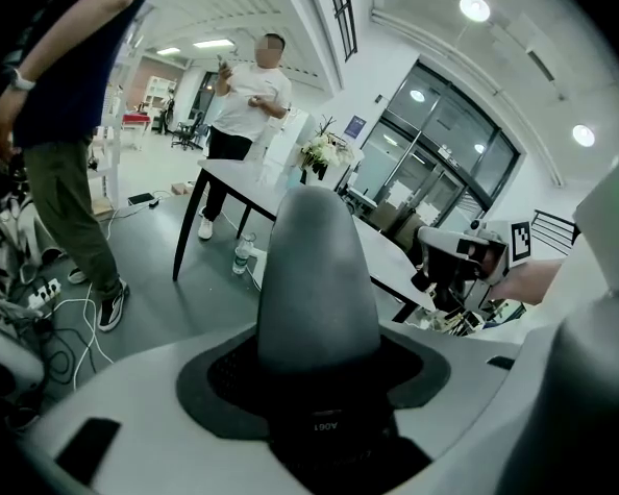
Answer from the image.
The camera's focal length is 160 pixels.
the spot at (409, 112) or the spot at (423, 293) farther away: The spot at (409, 112)
viewer distance to the spot at (387, 254): 0.71 m
camera-to-spot at (343, 173) distance: 3.24 m
viewer distance to the spot at (455, 229): 3.05 m
the spot at (386, 149) camera distance: 2.95 m
the spot at (428, 162) depth: 2.76 m
Distance (the spot at (455, 229), the spot at (409, 112)): 3.00 m
